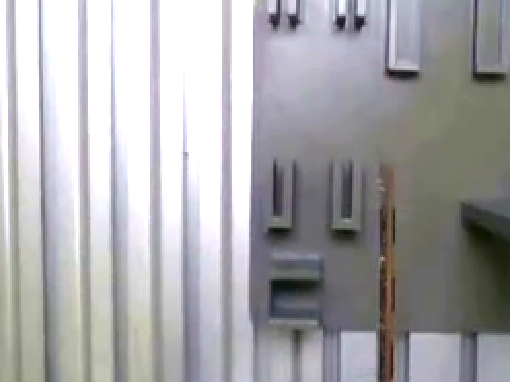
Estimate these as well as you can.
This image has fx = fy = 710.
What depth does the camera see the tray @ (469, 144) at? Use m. 0.379
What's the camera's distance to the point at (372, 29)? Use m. 0.380
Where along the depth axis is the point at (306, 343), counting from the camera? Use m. 0.400
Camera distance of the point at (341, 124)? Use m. 0.385
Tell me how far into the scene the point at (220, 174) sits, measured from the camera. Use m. 0.399
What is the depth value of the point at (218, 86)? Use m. 0.397
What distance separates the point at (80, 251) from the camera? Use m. 0.407
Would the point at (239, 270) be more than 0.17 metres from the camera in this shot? Yes
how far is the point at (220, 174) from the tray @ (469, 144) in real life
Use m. 0.138
